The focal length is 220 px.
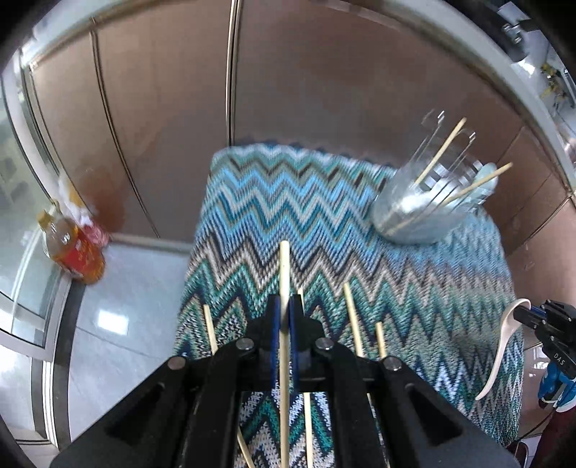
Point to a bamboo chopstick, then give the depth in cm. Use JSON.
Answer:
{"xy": [284, 266], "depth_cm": 13.2}

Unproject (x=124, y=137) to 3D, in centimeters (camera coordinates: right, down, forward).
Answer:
(-31.9, -20.9, 31.7)

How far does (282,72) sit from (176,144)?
0.759ft

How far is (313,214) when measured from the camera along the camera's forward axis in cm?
27.8

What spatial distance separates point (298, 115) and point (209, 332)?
318 mm

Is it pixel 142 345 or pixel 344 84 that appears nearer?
pixel 344 84

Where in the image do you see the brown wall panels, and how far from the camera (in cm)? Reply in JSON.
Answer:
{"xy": [324, 79], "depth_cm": 24.8}

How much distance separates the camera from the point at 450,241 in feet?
0.969

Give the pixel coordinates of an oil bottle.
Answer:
(72, 248)

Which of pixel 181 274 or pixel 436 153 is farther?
pixel 181 274

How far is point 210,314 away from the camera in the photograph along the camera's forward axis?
19.5cm

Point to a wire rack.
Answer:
(428, 208)

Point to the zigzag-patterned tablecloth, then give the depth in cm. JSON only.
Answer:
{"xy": [324, 215], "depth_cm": 28.0}

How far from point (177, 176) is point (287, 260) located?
394 millimetres

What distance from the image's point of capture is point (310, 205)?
28.6 cm

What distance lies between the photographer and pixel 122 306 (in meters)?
0.580

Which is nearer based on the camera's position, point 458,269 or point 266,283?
point 266,283

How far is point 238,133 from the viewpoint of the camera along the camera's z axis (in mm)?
334

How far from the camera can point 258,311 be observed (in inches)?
8.15

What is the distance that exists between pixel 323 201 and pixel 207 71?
0.260 m

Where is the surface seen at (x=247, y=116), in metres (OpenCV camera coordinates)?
(-0.059, -0.200, 0.307)

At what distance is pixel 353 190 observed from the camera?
31.7 centimetres
